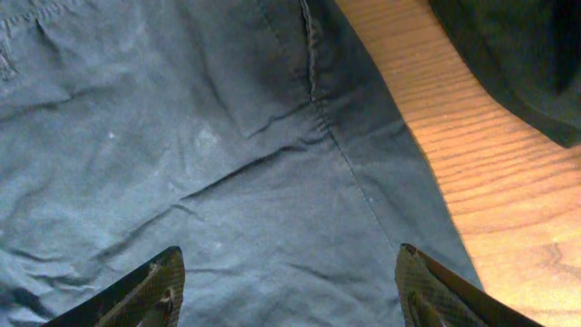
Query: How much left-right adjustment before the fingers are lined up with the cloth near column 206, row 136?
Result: left: 4.9cm
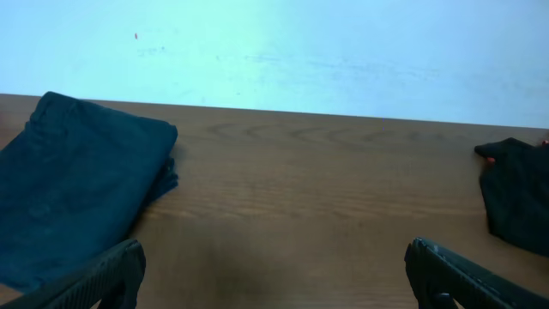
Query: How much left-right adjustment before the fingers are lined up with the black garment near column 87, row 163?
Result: left: 28.1cm
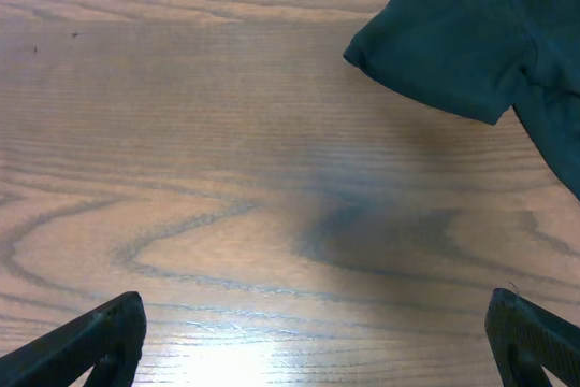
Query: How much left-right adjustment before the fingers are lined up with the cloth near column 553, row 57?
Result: right: 20.0cm
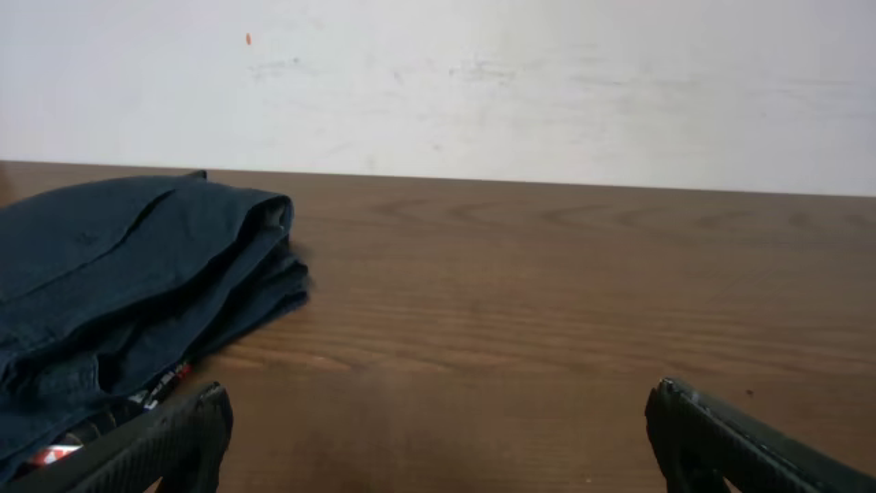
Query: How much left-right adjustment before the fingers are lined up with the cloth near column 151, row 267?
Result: left: 19.1cm
